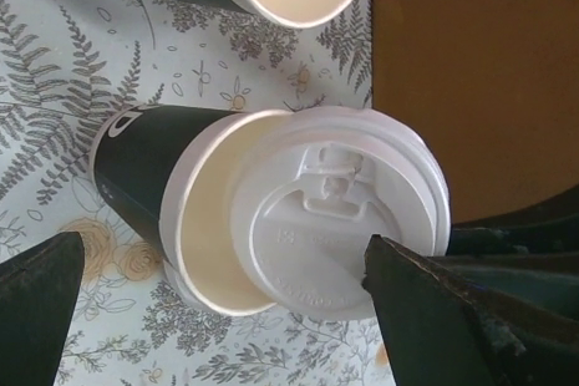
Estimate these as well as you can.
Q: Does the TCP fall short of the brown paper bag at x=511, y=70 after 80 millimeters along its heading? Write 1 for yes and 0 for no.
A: 1
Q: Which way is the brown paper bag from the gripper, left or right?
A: right
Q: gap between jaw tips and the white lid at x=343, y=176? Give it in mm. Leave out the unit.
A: 52
